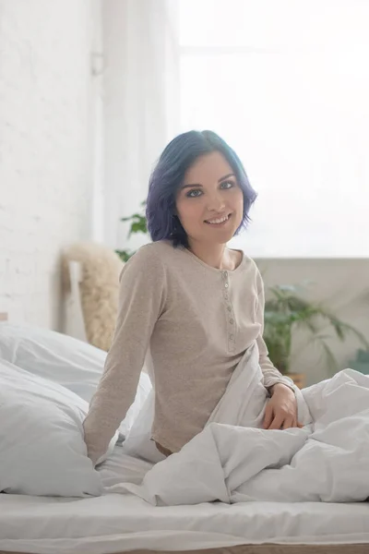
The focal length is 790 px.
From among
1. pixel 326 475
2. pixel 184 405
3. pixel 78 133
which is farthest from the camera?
pixel 78 133

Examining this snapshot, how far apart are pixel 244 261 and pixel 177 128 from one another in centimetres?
267

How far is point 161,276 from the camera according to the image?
61.1 inches

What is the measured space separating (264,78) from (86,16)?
3.27 ft

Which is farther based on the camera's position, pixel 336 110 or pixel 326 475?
pixel 336 110

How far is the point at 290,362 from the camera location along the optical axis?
419 centimetres

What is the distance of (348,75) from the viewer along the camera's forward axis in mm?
4227

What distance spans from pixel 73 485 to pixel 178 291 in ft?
1.39

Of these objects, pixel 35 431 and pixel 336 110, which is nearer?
pixel 35 431

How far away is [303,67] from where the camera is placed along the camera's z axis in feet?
13.9

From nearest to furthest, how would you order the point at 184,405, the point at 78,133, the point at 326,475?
1. the point at 326,475
2. the point at 184,405
3. the point at 78,133

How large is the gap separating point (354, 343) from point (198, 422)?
282cm

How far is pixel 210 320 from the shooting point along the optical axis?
5.22 feet

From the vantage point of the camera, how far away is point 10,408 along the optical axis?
1.47 meters

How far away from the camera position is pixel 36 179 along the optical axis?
121 inches

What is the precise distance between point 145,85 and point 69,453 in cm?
320

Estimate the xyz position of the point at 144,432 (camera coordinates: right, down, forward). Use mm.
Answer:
(-82, 319, 1625)

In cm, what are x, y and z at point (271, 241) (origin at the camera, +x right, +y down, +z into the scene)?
(47, -19, 429)

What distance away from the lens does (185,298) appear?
5.15 ft

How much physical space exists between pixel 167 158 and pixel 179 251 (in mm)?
194

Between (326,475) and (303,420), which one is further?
(303,420)

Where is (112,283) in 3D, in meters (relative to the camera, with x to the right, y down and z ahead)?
(-0.32, 0.03, 3.50)

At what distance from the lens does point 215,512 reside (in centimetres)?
125
